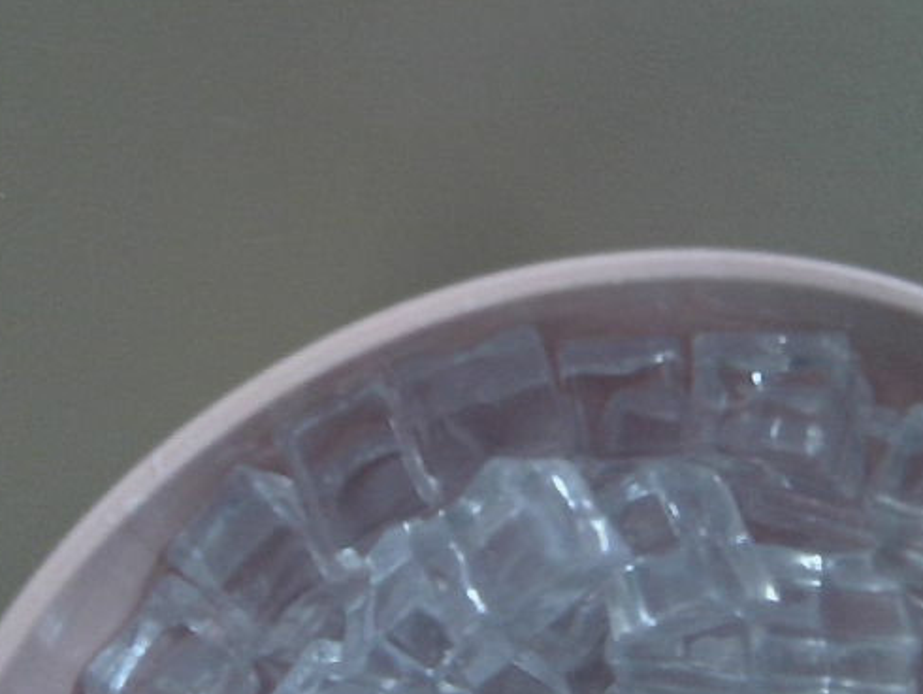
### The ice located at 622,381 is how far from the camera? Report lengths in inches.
Around 7.2in.

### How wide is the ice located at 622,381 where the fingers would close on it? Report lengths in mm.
Close to 23mm.

